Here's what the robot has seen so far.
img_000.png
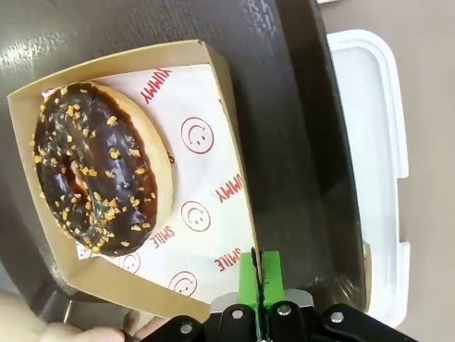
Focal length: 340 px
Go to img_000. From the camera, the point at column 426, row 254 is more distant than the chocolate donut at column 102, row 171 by 11 inches.
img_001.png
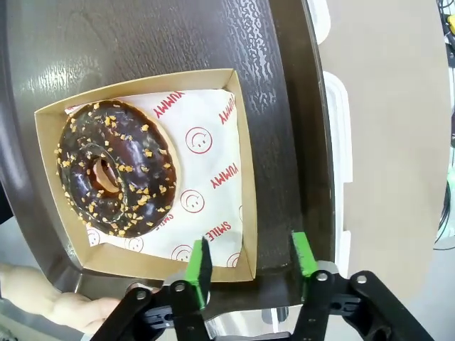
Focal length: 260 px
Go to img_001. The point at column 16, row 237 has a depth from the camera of 69 inches.
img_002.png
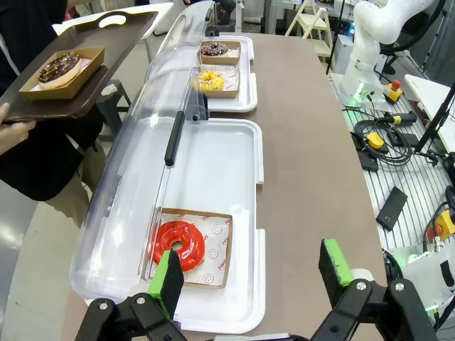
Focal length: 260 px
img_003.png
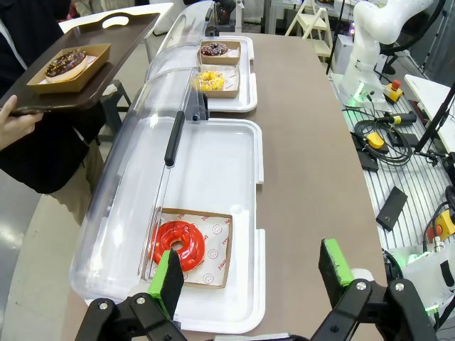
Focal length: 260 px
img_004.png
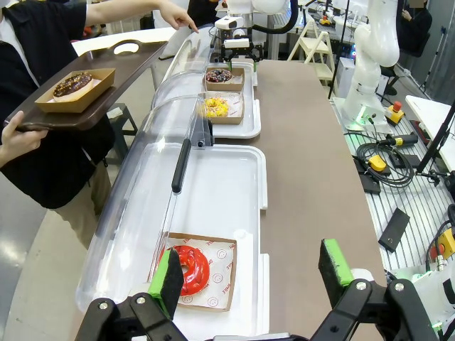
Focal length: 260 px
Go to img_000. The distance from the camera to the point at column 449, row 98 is 13 inches.
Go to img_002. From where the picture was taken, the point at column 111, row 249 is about 11 inches away.
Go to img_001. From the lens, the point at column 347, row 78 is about 14 inches away.
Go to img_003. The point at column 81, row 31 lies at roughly 21 inches from the camera.
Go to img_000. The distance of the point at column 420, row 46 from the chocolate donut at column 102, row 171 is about 14 inches.
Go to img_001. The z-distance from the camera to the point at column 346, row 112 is 14 inches.
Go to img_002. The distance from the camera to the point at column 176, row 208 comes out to 19 inches.
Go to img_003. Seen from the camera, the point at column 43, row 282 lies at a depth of 46 inches.
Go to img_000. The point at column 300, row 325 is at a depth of 4 inches.
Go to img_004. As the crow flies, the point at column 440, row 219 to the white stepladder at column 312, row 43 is 65 inches.
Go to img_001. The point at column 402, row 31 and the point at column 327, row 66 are 6 inches apart.
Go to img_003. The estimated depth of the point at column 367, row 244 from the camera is 17 inches.
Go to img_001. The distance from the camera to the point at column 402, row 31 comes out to 12 inches.
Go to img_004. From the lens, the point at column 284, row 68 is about 39 inches away.
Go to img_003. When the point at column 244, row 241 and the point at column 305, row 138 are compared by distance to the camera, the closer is the point at column 244, row 241.
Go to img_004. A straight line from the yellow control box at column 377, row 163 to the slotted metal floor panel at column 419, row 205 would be 8 inches long.
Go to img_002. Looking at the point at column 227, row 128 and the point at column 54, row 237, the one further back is the point at column 54, row 237.
